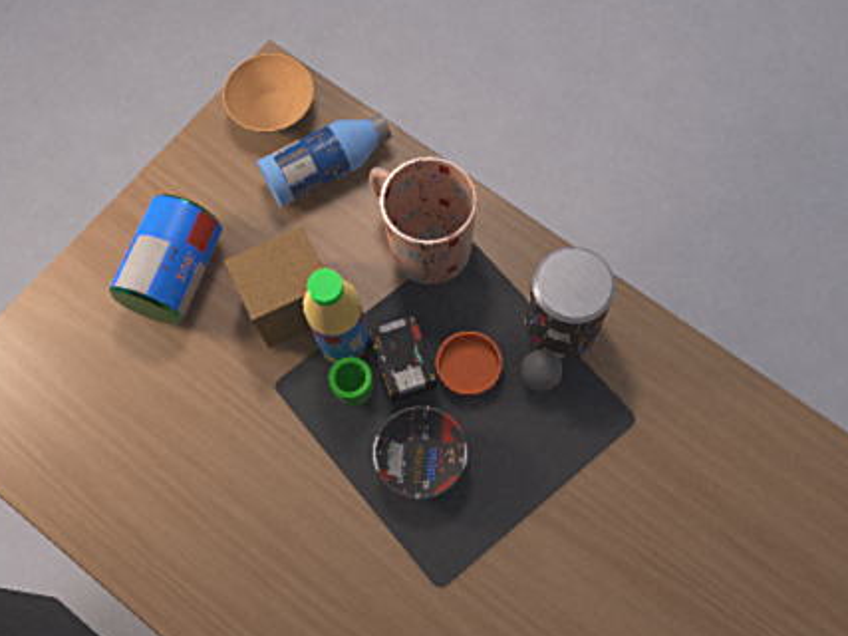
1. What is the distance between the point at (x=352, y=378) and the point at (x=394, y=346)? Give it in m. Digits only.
0.054
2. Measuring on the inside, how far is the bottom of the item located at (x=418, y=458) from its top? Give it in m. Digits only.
0.027
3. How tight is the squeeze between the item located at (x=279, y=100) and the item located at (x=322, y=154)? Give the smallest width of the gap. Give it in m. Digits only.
0.021
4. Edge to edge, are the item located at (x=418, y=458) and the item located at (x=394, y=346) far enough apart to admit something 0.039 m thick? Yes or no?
No
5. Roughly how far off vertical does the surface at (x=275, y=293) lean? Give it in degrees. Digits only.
90
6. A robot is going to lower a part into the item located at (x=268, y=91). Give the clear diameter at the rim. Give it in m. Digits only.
0.093
